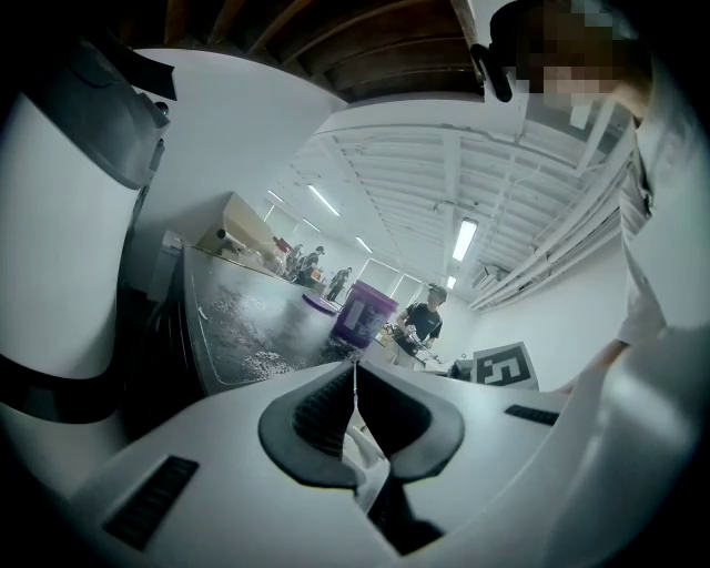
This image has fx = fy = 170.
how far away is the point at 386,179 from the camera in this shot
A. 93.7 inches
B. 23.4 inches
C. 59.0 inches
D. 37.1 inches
A
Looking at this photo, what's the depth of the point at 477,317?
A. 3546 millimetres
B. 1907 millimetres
A
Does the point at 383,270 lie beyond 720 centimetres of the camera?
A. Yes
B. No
B
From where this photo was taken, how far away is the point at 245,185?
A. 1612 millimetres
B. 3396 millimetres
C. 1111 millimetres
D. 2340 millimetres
C
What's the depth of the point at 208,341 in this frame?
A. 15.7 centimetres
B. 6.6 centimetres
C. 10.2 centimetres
A
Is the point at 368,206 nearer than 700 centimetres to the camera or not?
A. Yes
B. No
A
